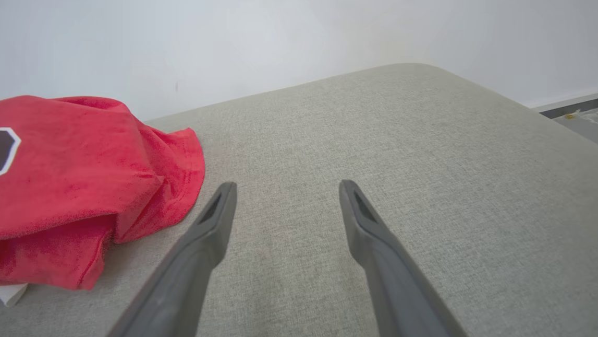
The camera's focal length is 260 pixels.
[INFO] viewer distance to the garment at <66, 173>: 17 cm.
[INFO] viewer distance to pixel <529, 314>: 12 cm.
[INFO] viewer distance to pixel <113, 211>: 16 cm.
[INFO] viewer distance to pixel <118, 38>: 49 cm.
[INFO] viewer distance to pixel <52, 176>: 16 cm.
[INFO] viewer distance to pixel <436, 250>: 16 cm.
